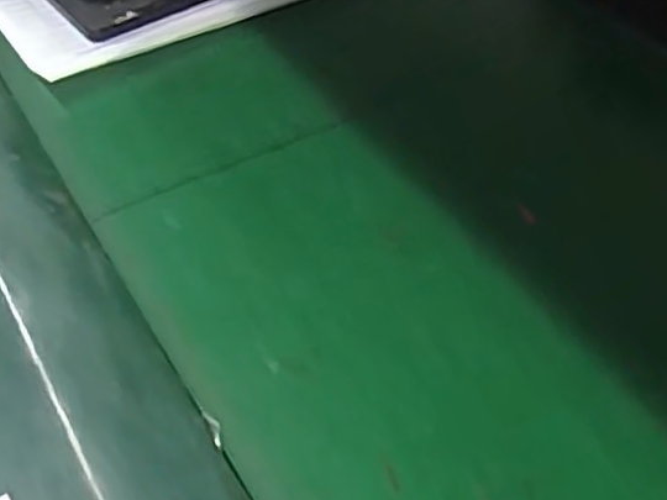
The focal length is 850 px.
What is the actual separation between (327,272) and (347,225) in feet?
0.09

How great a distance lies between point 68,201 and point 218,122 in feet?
0.28

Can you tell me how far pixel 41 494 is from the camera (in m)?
0.26

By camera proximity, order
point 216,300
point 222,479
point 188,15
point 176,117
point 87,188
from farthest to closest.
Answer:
1. point 188,15
2. point 176,117
3. point 87,188
4. point 216,300
5. point 222,479

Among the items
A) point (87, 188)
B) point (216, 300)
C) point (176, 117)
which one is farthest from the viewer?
point (176, 117)

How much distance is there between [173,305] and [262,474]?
72 millimetres

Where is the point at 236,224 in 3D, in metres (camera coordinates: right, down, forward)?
(-0.039, -0.011, 0.341)

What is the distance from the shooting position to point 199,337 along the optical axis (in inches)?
11.98

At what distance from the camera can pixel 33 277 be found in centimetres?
31.3

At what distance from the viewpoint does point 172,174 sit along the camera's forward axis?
36.5cm

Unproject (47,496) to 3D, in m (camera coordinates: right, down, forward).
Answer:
(-0.089, 0.076, 0.264)

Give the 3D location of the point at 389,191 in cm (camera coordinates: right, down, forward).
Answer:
(2.4, -2.5, 36.8)

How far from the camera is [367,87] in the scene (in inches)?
17.47

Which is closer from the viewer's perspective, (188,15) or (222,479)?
(222,479)

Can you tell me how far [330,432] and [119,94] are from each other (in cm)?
20.4

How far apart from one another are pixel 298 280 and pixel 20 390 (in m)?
0.11

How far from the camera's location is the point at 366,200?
356 millimetres

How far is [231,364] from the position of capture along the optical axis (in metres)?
0.30

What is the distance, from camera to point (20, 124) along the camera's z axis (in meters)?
0.37

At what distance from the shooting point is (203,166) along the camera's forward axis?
1.216ft

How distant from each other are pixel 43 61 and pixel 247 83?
113 mm

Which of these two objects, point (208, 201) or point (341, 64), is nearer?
point (208, 201)
